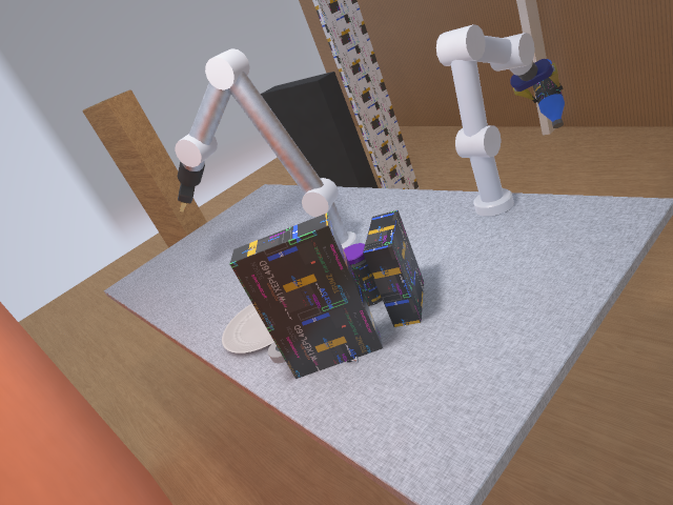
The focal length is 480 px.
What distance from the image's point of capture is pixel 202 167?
1.415m

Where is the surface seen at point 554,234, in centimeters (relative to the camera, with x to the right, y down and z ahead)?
(51.1, -4.3, 113.5)

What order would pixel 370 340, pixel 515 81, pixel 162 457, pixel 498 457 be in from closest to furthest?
pixel 498 457 < pixel 370 340 < pixel 515 81 < pixel 162 457

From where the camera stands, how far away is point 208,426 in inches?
91.14

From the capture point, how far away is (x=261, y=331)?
1.252 metres

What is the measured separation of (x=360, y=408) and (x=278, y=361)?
278mm

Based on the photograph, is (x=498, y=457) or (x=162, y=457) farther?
(x=162, y=457)

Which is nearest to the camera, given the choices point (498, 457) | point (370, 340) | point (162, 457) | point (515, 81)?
point (498, 457)

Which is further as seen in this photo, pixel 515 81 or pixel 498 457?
pixel 515 81

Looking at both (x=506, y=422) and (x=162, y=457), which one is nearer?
(x=506, y=422)

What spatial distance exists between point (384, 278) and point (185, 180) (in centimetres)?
74.2

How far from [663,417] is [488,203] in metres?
0.929

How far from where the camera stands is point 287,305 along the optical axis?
959mm

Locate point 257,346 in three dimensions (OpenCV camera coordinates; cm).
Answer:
(-19.4, 23.0, 118.7)

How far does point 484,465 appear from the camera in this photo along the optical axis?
717mm

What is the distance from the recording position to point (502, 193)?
1305 millimetres

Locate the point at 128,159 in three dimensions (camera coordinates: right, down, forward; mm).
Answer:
(-914, -410, 2133)

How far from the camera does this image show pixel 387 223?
3.436 feet

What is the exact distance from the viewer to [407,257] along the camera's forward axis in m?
1.065

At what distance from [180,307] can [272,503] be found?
2.757 ft

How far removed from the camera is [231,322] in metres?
1.332

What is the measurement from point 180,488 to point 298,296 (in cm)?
154.3

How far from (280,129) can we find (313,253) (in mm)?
522
